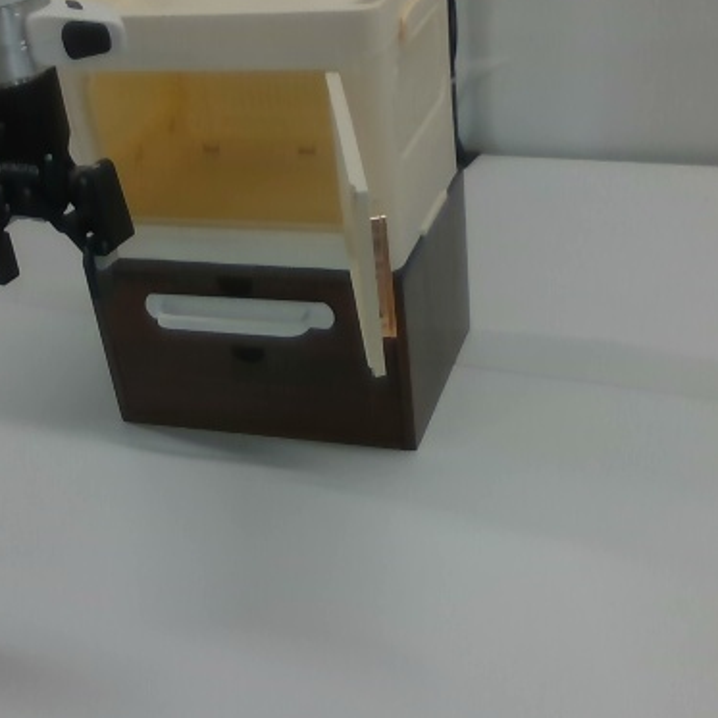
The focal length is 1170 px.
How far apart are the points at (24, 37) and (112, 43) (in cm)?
6.0
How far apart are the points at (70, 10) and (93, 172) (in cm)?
10.7
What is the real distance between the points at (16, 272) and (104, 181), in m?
0.14
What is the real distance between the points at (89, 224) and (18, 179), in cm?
5.9
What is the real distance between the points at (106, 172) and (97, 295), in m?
0.10
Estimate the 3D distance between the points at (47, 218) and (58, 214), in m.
0.01
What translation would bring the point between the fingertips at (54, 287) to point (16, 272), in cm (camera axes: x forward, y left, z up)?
2.3, 3.5, 1.4
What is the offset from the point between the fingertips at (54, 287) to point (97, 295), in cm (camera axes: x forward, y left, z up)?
-3.2, -3.8, -0.9
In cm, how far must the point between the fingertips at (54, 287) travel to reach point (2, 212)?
6.8
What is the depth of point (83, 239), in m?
0.84
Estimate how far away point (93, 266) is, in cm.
85.2
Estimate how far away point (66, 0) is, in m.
0.80
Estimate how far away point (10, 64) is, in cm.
76.4
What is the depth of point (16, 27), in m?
0.76
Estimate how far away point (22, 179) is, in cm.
83.6
